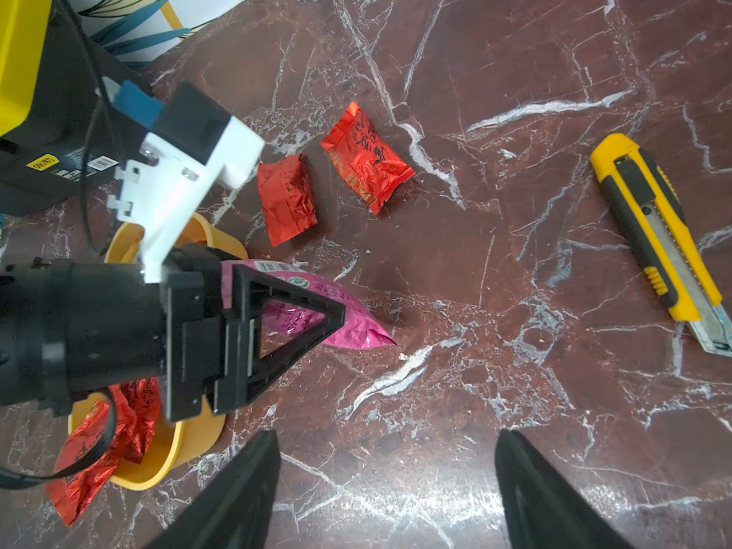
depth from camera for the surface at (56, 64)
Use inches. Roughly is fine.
It's about 15 in away.
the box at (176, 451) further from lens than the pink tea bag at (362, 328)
Yes
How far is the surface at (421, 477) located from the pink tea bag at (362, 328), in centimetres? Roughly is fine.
It comes to 13 cm.
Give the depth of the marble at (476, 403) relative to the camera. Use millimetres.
It's about 248 mm away.
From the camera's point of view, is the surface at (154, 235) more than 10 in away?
No
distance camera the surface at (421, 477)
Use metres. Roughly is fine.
Roughly 0.26 m.
